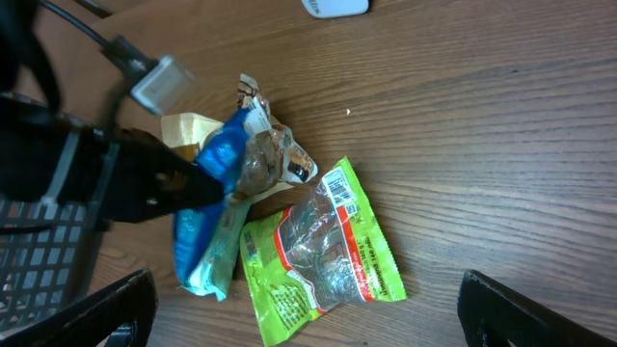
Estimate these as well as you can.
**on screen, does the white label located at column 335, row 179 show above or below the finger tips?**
Above

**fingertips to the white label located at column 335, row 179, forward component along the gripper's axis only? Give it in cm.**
22 cm

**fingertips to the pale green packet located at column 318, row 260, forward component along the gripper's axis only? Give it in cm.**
17 cm

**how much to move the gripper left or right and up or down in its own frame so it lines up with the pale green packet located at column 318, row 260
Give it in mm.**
Right by 12 mm; down by 136 mm

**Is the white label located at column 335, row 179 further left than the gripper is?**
No

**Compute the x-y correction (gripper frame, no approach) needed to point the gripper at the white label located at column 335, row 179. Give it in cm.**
Right by 3 cm; down by 7 cm

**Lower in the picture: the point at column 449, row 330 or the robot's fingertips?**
The point at column 449, row 330

